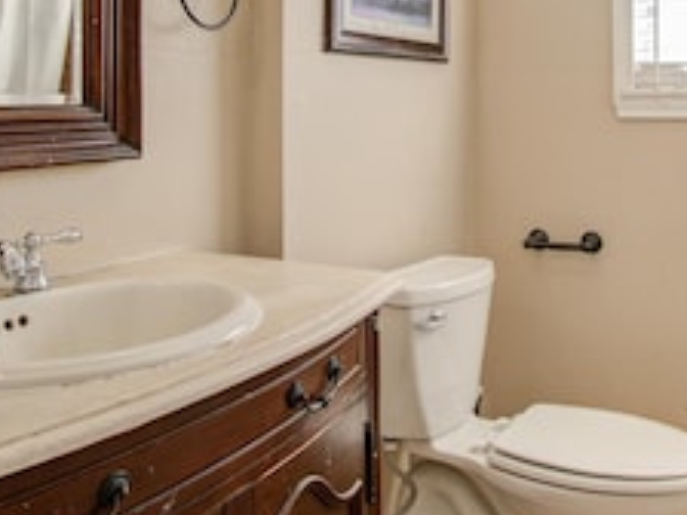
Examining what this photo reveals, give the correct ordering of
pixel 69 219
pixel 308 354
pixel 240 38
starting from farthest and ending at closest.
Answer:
pixel 240 38
pixel 69 219
pixel 308 354

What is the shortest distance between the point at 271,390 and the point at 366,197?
92cm

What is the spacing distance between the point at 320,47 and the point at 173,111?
0.36 meters

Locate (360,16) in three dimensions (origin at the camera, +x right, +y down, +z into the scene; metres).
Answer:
(0.04, -0.54, 1.91)

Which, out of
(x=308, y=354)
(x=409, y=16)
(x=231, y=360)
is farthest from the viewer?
(x=409, y=16)

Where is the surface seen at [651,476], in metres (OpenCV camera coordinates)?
(0.59, 0.40, 1.69)

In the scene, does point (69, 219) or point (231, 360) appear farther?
point (69, 219)

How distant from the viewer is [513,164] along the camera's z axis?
2432 millimetres

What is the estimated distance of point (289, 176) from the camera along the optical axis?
1.77 m

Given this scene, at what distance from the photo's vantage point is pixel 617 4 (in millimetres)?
2199

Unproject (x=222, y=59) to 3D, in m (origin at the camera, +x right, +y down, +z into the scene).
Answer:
(-0.23, -0.39, 1.73)

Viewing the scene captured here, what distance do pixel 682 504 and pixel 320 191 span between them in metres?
0.93

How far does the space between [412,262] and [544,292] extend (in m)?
0.47

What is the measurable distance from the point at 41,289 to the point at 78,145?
245mm

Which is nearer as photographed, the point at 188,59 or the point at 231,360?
the point at 231,360

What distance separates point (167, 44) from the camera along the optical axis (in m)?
1.61

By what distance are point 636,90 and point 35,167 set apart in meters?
1.51

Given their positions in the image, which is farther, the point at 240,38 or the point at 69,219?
the point at 240,38

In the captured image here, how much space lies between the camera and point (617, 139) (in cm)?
226

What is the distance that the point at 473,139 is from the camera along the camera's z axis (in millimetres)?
2475

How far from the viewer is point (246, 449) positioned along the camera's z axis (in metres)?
1.12

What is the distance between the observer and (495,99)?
95.6 inches

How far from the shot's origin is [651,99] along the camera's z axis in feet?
7.20
